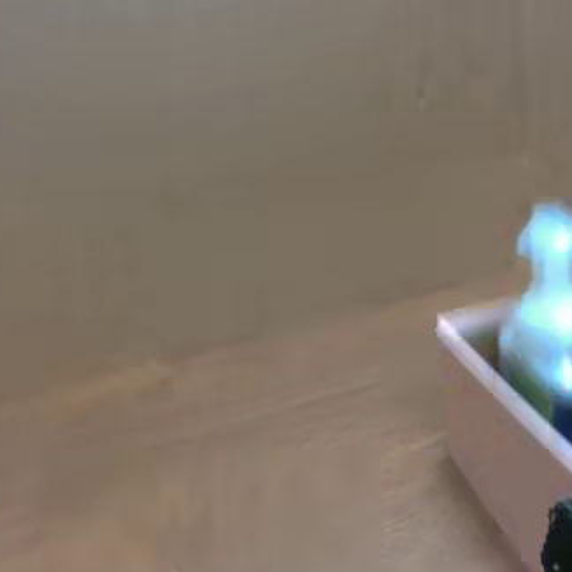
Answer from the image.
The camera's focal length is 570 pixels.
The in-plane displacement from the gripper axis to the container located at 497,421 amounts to 4.7 inches to the right and 4.2 inches down.
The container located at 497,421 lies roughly 9.3 inches from the fingertips.
